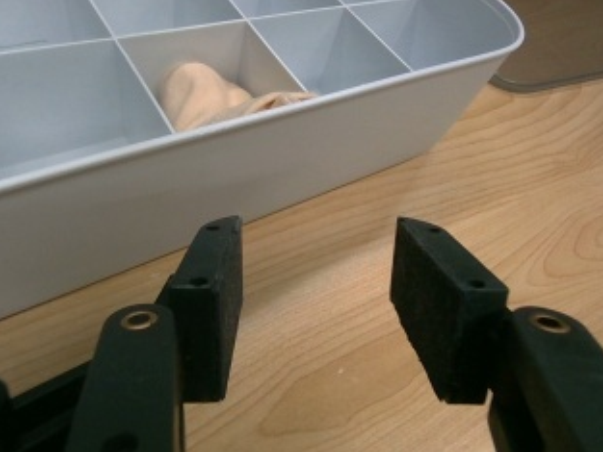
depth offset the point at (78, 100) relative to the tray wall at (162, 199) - 3.8 cm
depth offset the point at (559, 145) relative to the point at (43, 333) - 15.3 cm
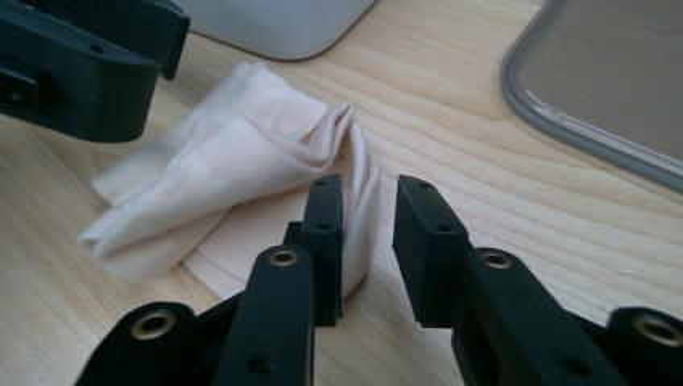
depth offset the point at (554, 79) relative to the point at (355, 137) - 3.7 cm
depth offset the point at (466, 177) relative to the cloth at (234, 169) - 4.5 cm
